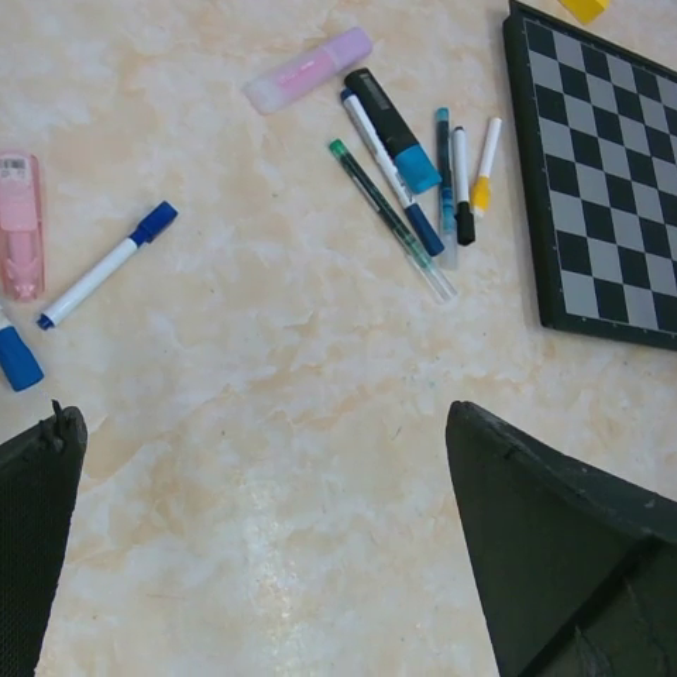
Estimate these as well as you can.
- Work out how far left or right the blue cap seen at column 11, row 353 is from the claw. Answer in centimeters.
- left 13.0cm
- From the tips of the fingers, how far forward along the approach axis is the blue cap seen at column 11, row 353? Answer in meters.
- 0.110m
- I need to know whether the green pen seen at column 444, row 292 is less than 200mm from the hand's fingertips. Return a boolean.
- false
